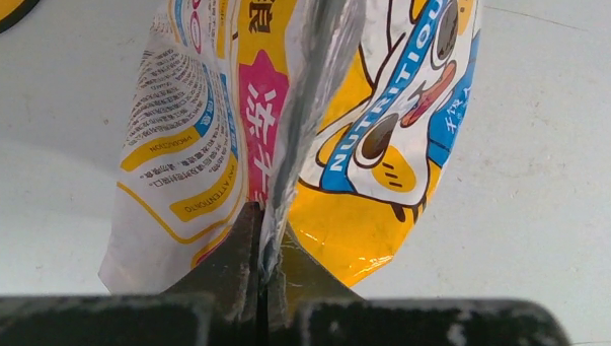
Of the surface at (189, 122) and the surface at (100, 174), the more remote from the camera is the surface at (100, 174).
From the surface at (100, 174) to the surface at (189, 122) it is 20 cm.
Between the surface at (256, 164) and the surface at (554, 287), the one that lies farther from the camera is the surface at (554, 287).
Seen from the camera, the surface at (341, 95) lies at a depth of 14 cm.
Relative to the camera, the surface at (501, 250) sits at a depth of 37 cm.
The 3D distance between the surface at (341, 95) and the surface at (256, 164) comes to 3 cm.
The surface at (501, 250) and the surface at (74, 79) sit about 38 cm from each other.
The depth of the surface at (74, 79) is 35 cm.
